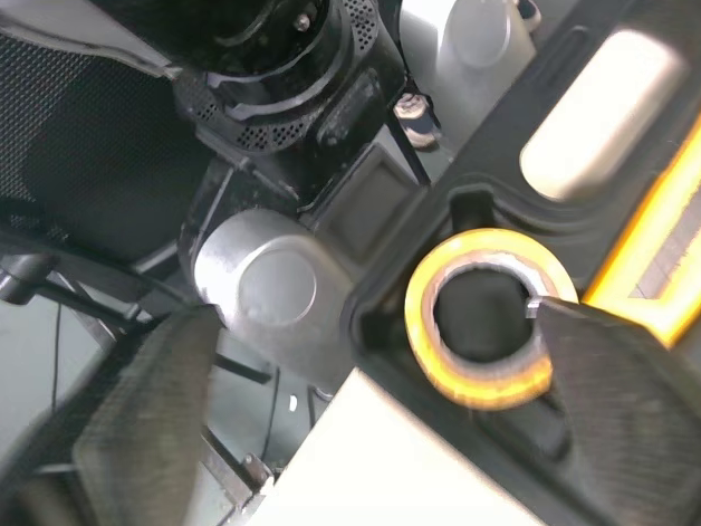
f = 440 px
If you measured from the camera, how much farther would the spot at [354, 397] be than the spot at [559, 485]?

Relative to the camera, the spot at [354, 397] is deeper than the spot at [559, 485] by 2.4cm.

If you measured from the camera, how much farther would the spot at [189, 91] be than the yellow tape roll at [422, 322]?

Relative to the camera, the spot at [189, 91] is deeper than the yellow tape roll at [422, 322] by 15.1cm.

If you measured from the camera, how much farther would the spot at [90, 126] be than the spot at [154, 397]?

Relative to the camera, the spot at [90, 126] is deeper than the spot at [154, 397] by 48.6cm.

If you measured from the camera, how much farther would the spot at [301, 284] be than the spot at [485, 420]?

Relative to the camera, the spot at [301, 284] is deeper than the spot at [485, 420] by 17.0cm.

